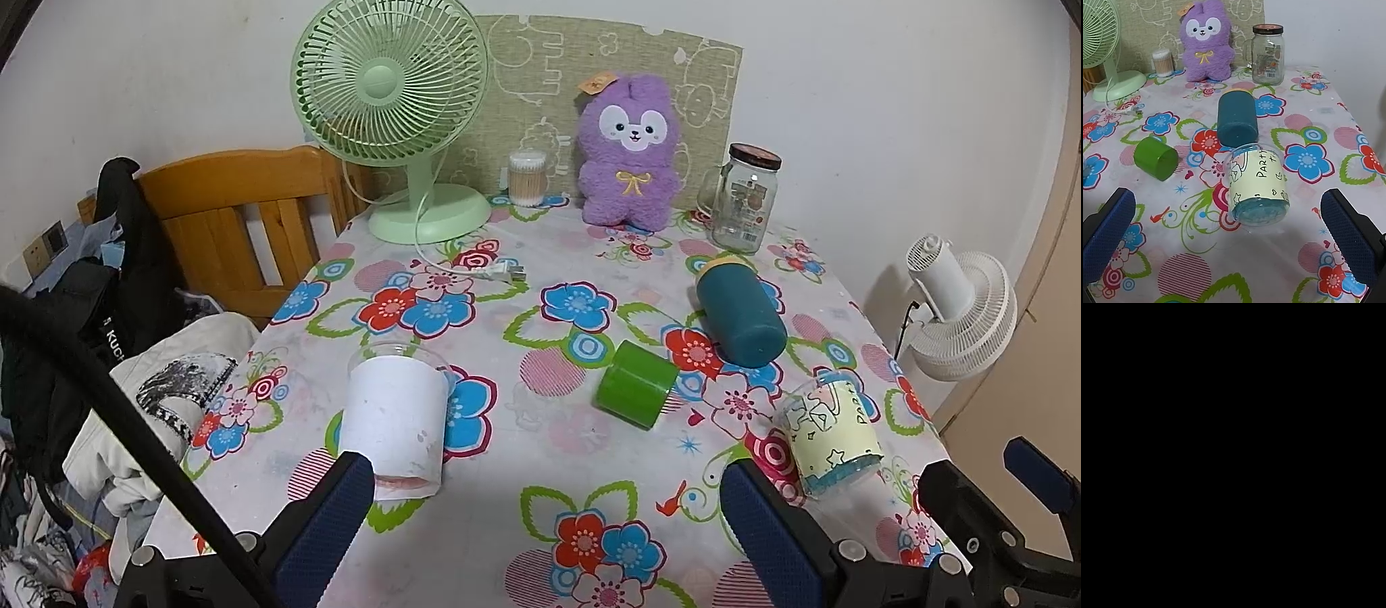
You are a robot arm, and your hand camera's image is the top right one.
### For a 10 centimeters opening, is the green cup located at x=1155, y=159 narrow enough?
yes

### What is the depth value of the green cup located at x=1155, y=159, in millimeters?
Approximately 289 millimeters.

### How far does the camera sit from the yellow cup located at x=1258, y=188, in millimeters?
Depth: 213 millimeters.

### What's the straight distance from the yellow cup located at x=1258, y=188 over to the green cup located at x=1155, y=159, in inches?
approx 5.9 inches

